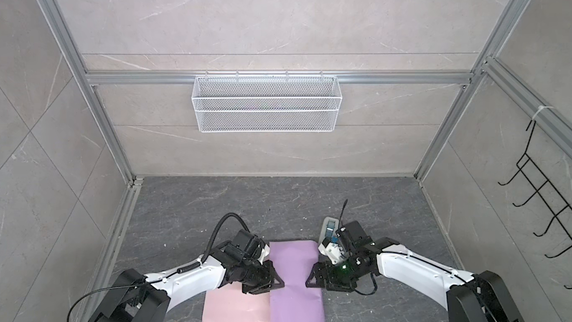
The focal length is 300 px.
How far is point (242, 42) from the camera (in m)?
0.86
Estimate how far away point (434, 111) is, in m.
1.04
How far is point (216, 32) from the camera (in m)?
0.84
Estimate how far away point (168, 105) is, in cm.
102.1
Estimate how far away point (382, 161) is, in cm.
121.3
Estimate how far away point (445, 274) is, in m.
0.52
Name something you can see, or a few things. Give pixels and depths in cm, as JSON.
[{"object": "white wire mesh basket", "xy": [218, 109], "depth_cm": 95.2}]
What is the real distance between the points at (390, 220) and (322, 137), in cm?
39.0
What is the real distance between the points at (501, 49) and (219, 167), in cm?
97.7
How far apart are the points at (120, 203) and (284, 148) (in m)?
0.69
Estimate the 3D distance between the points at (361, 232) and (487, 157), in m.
0.52
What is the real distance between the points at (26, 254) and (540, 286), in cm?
125.6
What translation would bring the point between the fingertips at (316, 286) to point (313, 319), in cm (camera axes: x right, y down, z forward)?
-2.3, 6.7, -7.7
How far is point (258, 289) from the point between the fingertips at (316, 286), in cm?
19.2
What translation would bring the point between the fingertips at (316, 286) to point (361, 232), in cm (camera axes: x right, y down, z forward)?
8.5, -16.8, -12.9
